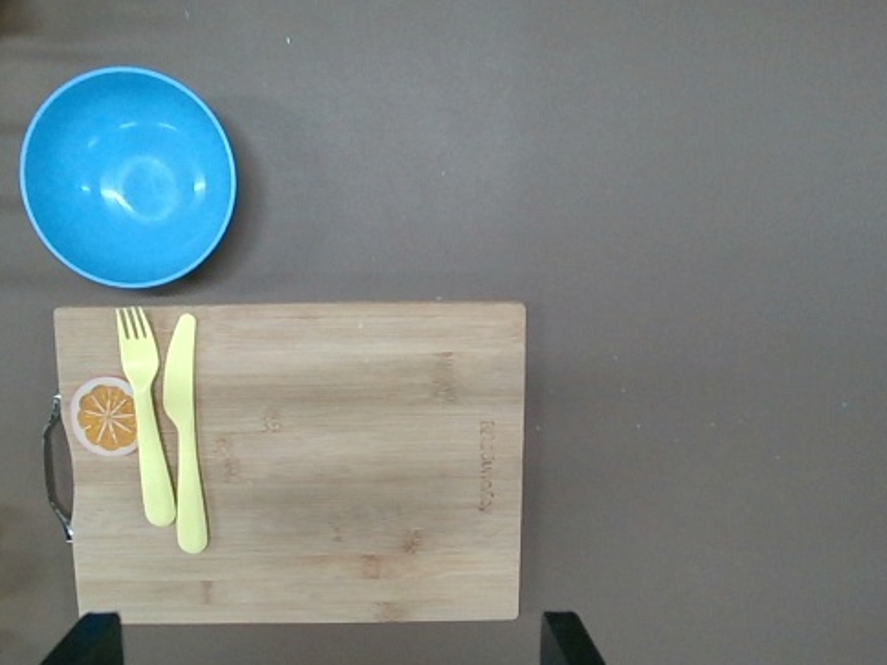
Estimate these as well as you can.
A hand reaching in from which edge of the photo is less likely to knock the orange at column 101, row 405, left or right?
right

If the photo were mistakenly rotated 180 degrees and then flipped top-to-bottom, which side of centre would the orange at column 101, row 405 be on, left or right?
right

